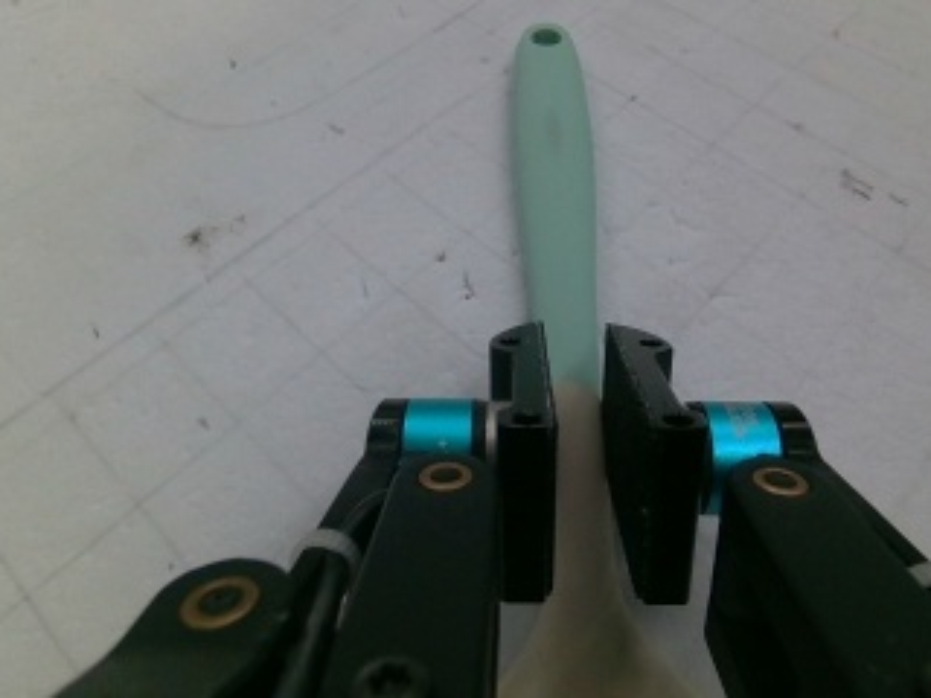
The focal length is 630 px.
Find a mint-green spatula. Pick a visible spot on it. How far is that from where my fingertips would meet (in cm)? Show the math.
Where the fingertips would meet: at (569, 391), depth ≈ 11.4 cm
Mint-green spatula: at (557, 219), depth ≈ 12.8 cm
Ahead = object depth − fingertip depth = 12.8 − 11.4 = 1.4 cm
Right of the fingertips ≈ -0.1 cm
Down from the fingertips ≈ -3.4 cm
Straight-line distance = √(ahead² + right² + down²) = √(1.4² + (-0.1)² + (-3.4)²) = 3.7 cm
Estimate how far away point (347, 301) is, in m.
0.126
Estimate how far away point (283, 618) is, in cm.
5.5
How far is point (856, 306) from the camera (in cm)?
12.8
